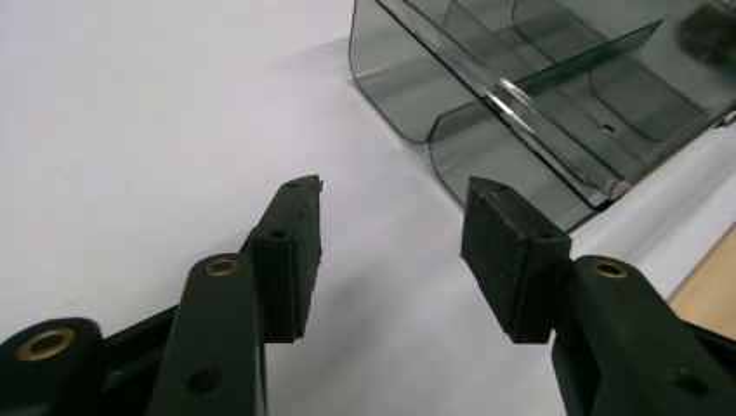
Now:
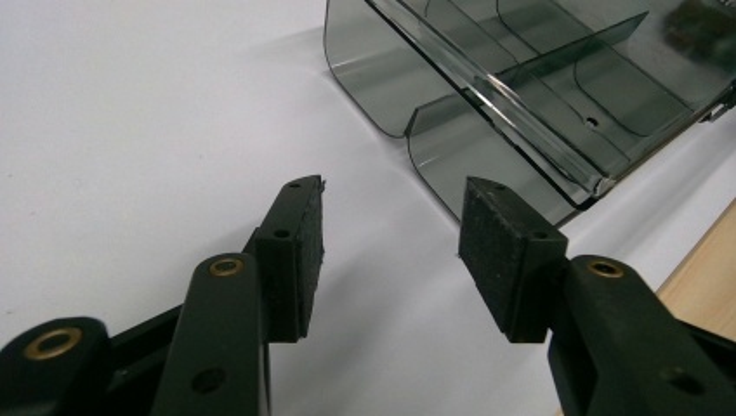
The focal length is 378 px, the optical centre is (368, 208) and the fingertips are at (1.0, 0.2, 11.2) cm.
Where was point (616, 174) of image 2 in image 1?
[632, 178]
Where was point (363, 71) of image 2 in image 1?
[386, 81]
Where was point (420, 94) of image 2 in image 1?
[443, 102]
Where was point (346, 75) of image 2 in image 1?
[370, 84]
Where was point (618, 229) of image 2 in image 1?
[635, 231]
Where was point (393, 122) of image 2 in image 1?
[415, 129]
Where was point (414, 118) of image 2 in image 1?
[436, 125]
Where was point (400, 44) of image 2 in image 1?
[421, 53]
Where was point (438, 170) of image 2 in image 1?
[459, 174]
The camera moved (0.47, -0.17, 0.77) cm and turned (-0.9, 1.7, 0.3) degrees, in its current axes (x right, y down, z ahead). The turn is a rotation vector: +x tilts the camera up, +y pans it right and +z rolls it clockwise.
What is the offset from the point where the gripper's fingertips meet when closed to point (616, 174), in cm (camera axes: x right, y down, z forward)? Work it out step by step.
Match in image 1: (632, 178)
Lens distortion: small
With the camera's turn undone = (632, 178) rotated by (0.9, -1.7, -0.3) degrees = (616, 171)
Parallax in y = 171 - 174 = -3 px, too small to triangulate
Estimated depth ≈ 11.0 cm
Right of the camera = (x - centre x) × depth / focal length = (616 - 368) × 11.0 / 378 = 7.2 cm
Down from the camera = (y - centre y) × depth / focal length = (174 - 208) × 11.0 / 378 = -1.0 cm
Offset = (right, down, depth) - fingertips = (7.2, -1.0, 11.0) - (1.0, 0.2, 11.2) = (6.2, -1.2, -0.2) cm
If I closed now, would that point be between the fingertips? no
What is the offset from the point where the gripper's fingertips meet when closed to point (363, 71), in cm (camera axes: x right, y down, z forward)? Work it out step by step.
Match in image 1: (386, 81)
Lens distortion: small
With the camera's turn undone = (386, 81) rotated by (0.9, -1.7, -0.3) degrees = (374, 74)
Parallax in x = 374 - 363 = 11 px
Pixels from centre = 374 - 368 = 6 px
Depth = (focal length × move right - pixels from centre × move ahead) / parallax = (378 × 0.47 - 6 × 0.77) / 11 = (177.66 - 4.62) / 11 = 173.04 / 11 = 15.7 cm
Right of the camera = (x - centre x) × depth / focal length = (363 - 368) × 15.7 / 378 = -0.2 cm
Down from the camera = (y - centre y) × depth / focal length = (71 - 208) × 15.7 / 378 = -5.7 cm
Offset = (right, down, depth) - fingertips = (-0.2, -5.7, 15.7) - (1.0, 0.2, 11.2) = (-1.2, -5.9, 4.5) cm
If I closed now, would that point be between the fingertips? no
